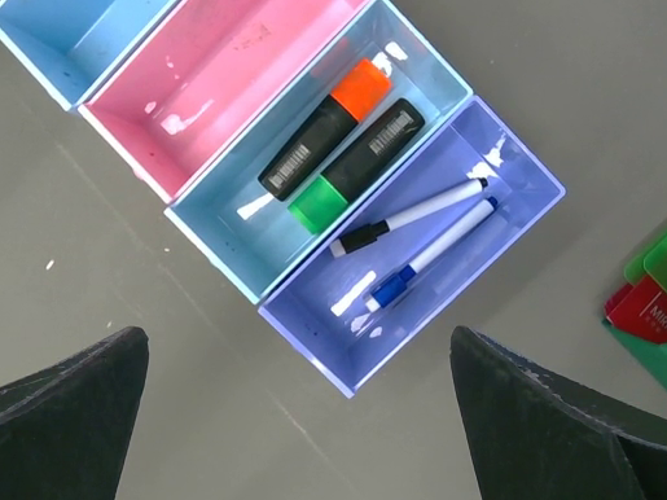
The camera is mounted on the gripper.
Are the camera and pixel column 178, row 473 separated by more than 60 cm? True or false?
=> False
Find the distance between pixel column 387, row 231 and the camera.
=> Its depth is about 34.3 cm.
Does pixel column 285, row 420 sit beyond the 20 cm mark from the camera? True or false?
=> True
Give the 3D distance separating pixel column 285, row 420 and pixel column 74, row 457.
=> I get 28.5 cm.
